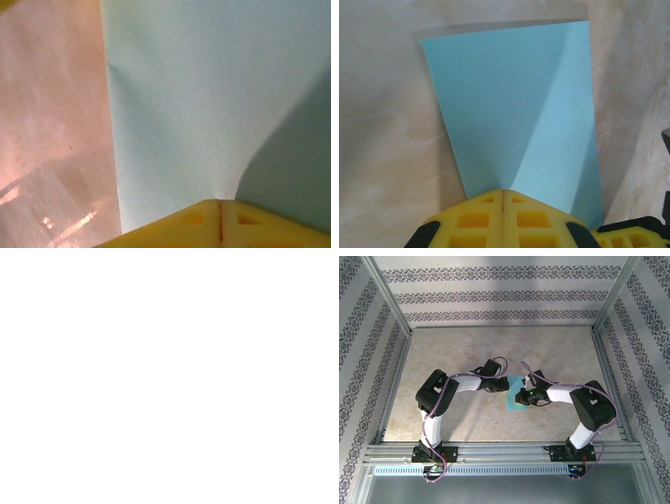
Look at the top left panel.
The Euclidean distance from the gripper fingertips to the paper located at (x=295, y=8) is 56 mm.
